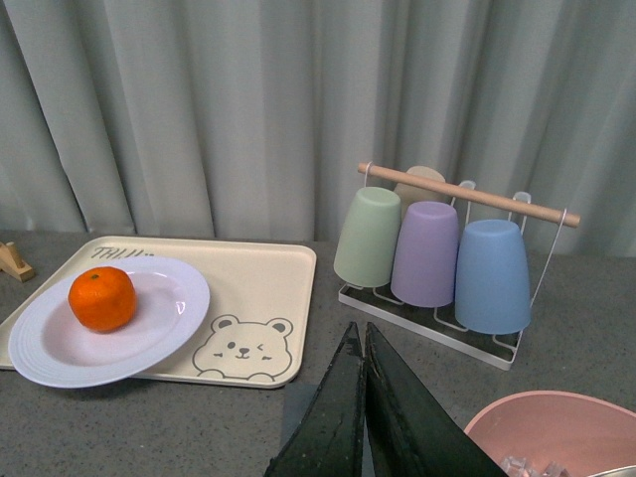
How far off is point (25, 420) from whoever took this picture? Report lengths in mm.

392 mm

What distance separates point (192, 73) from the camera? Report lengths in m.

0.56 m

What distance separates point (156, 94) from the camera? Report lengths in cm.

55 cm

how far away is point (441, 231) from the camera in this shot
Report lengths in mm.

425 mm

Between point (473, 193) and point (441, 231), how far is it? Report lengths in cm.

6 cm

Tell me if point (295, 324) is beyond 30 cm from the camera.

yes

